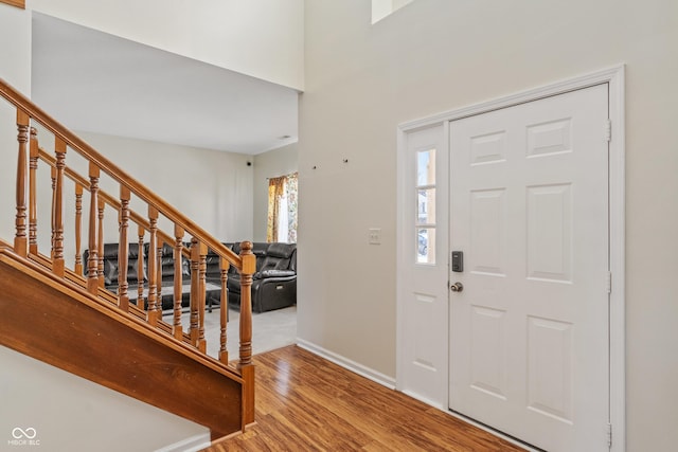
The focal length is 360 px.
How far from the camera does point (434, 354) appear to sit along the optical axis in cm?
249

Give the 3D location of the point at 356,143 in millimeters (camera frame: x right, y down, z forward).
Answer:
(150, -709, 3055)

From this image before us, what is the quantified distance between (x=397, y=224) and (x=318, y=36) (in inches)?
81.8

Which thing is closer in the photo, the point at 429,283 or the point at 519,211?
the point at 519,211

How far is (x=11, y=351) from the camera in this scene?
5.08ft

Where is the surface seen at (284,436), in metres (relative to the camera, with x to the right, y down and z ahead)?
(-0.32, 1.26, 2.12)

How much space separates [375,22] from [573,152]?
1.89 metres

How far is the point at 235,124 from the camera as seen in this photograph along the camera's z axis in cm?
522

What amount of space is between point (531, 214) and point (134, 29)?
3074mm

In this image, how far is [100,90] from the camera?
3898 mm

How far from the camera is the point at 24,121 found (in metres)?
1.63

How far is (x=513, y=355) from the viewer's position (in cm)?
210

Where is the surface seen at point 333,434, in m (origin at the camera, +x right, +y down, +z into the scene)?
(-0.04, 1.26, 2.14)

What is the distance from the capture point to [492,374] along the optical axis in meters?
2.19

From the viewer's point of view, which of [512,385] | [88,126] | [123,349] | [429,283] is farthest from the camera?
[88,126]

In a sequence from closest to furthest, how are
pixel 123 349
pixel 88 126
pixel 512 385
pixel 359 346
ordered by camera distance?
pixel 123 349, pixel 512 385, pixel 359 346, pixel 88 126

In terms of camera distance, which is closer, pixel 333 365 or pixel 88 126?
pixel 333 365

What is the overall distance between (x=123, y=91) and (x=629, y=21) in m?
4.40

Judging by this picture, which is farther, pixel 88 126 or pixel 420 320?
pixel 88 126

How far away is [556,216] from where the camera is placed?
1.92 m

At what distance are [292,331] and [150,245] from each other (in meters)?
2.56

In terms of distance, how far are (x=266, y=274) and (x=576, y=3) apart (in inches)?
180

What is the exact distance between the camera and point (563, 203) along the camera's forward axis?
190cm
